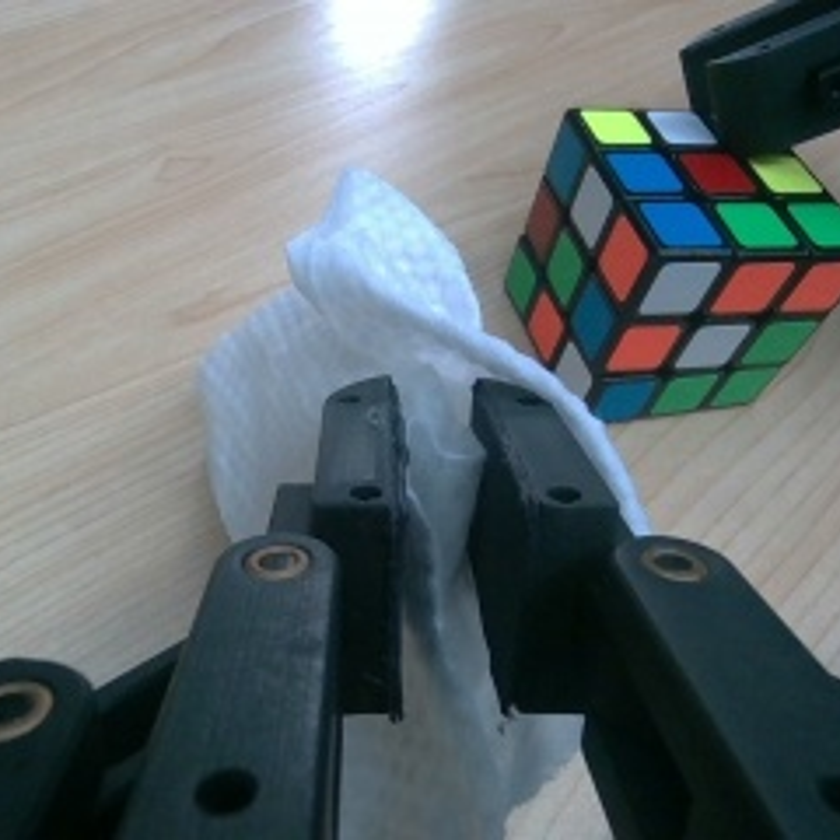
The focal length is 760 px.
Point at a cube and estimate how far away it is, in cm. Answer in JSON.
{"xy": [691, 253], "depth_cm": 15.8}
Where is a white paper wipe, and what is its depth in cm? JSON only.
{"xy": [446, 778], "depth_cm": 9.4}
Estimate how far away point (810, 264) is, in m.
0.17
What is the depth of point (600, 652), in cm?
7.5
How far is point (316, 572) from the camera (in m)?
0.07
